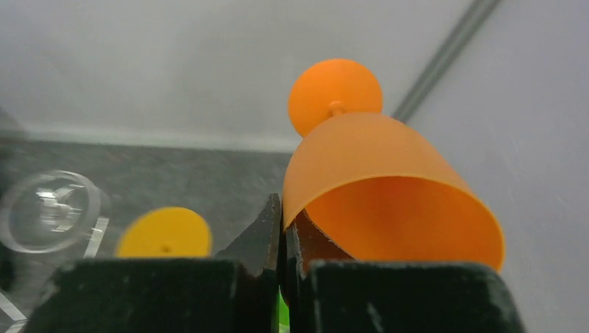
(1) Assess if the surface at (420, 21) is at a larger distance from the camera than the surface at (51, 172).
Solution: no
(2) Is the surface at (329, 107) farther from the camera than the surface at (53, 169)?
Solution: no
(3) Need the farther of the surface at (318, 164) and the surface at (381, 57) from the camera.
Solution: the surface at (381, 57)
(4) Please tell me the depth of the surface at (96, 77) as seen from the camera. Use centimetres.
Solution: 57.5 cm
